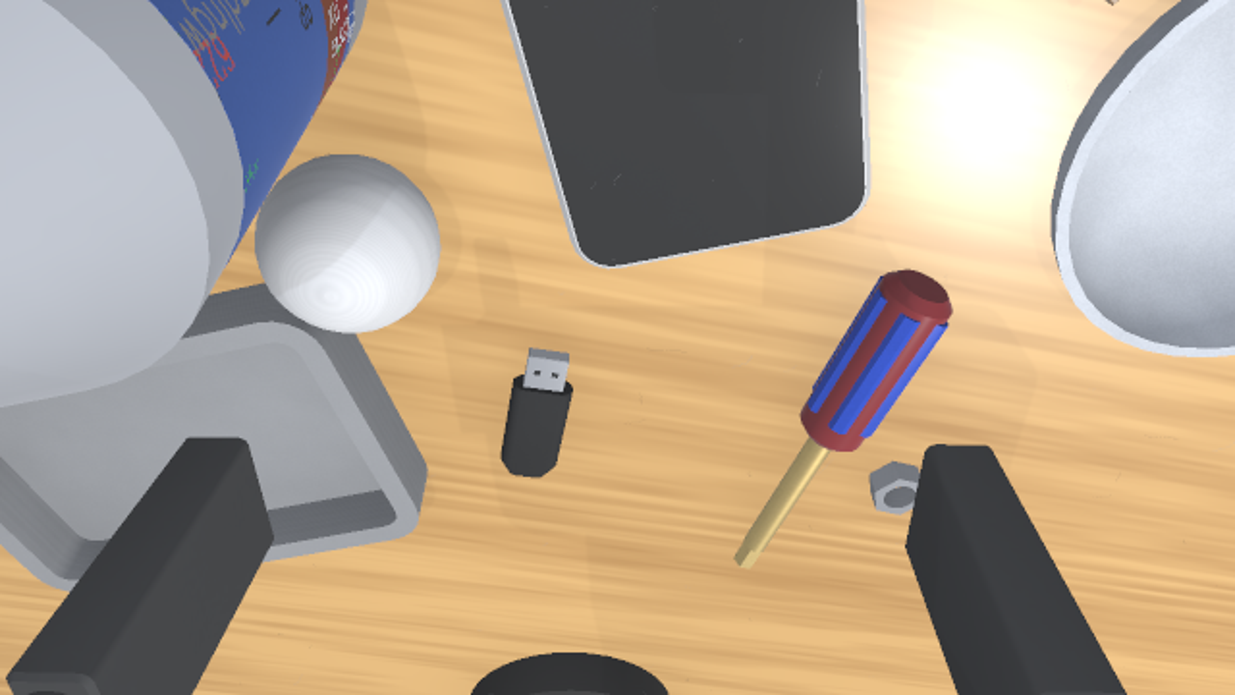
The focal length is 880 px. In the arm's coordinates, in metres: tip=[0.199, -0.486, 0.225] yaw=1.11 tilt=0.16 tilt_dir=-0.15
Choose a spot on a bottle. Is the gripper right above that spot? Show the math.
Bottle: at (139, 166)
Spot straight below the gripper: (589, 60)
Error right in the picture: about -0.051 m
Error up in the picture: about 0.027 m (measured parallel to the ground, though from here the point appears below the landing spot)
Picture right, in the arm's axes = (cos(yaw), sin(yaw)) = (cos(1.11), sin(1.11)) = (0.445, 0.896)
Picture up, in the arm's axes = (-sin(yaw), cos(yaw)) = (-0.896, 0.445)
Move = error right * picture right + error up * picture up = -0.051 * (0.445, 0.896) + 0.027 * (-0.896, 0.445) = (-0.047, -0.034) m
Goal = tip + move = (0.199, -0.486) + (-0.047, -0.034) = (0.152, -0.520) m
Distance to move = sqrt((-0.047)^2 + (-0.034)^2) = 0.058 m
Lined up (within 0.02 m)? 0.058 >= 0.02, so no
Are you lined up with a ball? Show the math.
Ball: at (348, 244)
Spot straight below the gripper: (589, 60)
Error right in the picture: about -0.053 m
Error up in the picture: about -0.028 m
Picture right, in the arm's axes = (cos(yaw), sin(yaw)) = (cos(1.11), sin(1.11)) = (0.445, 0.896)
Picture up, in the arm's axes = (-sin(yaw), cos(yaw)) = (-0.896, 0.445)
Move = error right * picture right + error up * picture up = -0.053 * (0.445, 0.896) + (-0.028) * (-0.896, 0.445) = (0.002, -0.060) m
Goal = tip + move = (0.199, -0.486) + (0.002, -0.060) = (0.201, -0.546) m
Distance to move = sqrt(0.002^2 + (-0.060)^2) = 0.060 m
Lined up (within 0.02 m)? 0.060 >= 0.02, so no
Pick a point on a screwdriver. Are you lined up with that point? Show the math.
Screwdriver: at (857, 387)
Spot straight below the gripper: (589, 60)
Error right in the picture: about 0.073 m
Error up in the picture: about -0.090 m
Picture right, in the arm's axes = (cos(yaw), sin(yaw)) = (cos(1.11), sin(1.11)) = (0.445, 0.896)
Picture up, in the arm's axes = (-sin(yaw), cos(yaw)) = (-0.896, 0.445)
Move = error right * picture right + error up * picture up = 0.073 * (0.445, 0.896) + (-0.090) * (-0.896, 0.445) = (0.113, 0.025) m
Goal = tip + move = (0.199, -0.486) + (0.113, 0.025) = (0.312, -0.461) m
Distance to move = sqrt(0.113^2 + 0.025^2) = 0.116 m
Lined up (within 0.02 m)? 0.116 >= 0.02, so no
